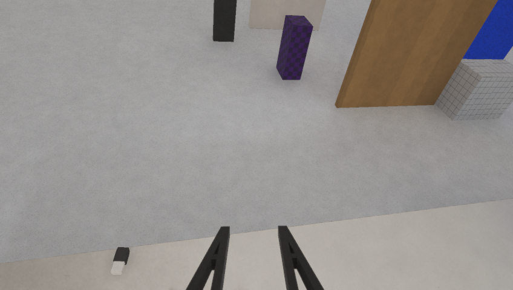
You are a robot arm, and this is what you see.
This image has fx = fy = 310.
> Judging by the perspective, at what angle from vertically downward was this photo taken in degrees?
48 degrees
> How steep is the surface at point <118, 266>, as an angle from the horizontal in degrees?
0 degrees
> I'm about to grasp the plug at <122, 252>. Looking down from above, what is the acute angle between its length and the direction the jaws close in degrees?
88 degrees
